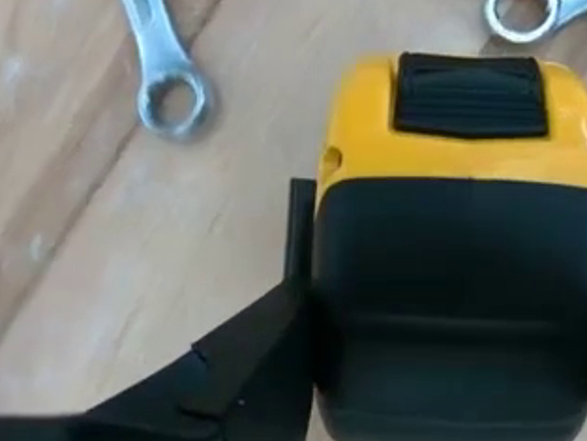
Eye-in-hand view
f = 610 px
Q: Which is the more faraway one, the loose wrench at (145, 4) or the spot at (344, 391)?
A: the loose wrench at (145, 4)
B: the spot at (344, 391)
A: A
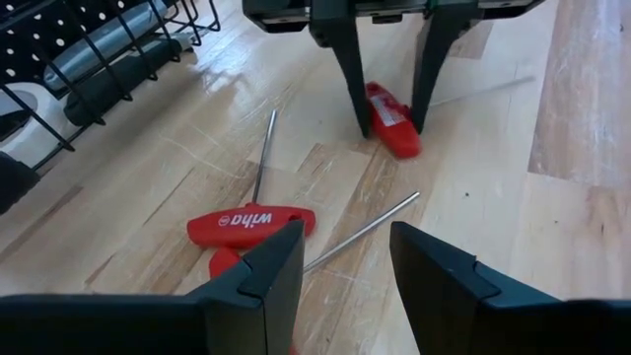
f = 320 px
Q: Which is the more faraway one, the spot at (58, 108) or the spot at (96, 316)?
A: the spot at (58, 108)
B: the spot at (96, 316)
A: A
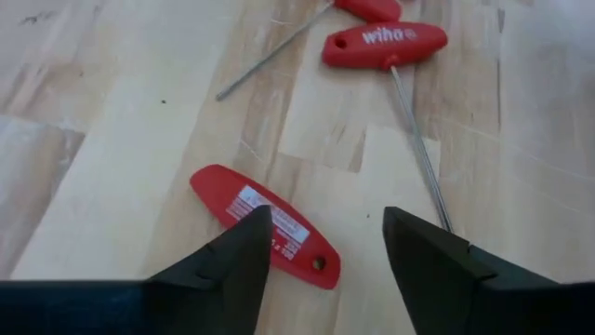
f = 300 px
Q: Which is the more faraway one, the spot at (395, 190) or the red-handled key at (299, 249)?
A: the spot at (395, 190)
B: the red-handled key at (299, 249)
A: A
